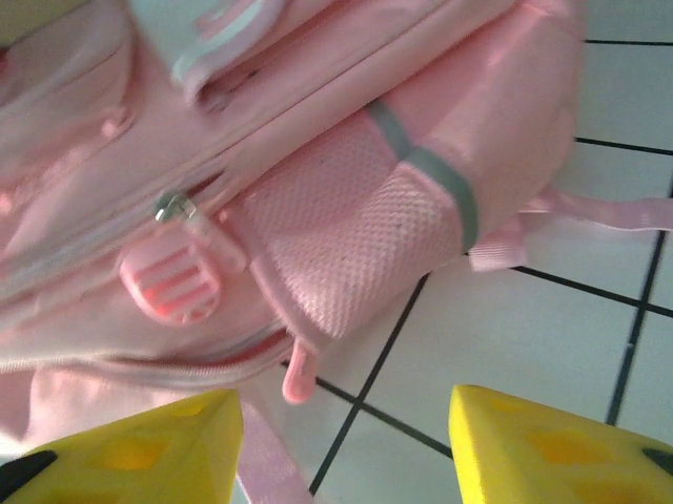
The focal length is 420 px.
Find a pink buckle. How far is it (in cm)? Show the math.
Location: (169, 275)
Edges: (149, 240), (197, 322)
Apparent size = √((197 − 149)² + (322 − 240)²) = 95 px
Physical size ≈ 4.0 cm
Depth = focal length × physical size ÷ apparent size = 420 × 4.0 ÷ 95 = 17.7 cm
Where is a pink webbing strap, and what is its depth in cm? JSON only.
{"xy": [498, 251], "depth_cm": 21.4}
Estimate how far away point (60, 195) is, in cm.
17.5
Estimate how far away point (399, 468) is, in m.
0.180
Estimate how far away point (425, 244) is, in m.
0.159
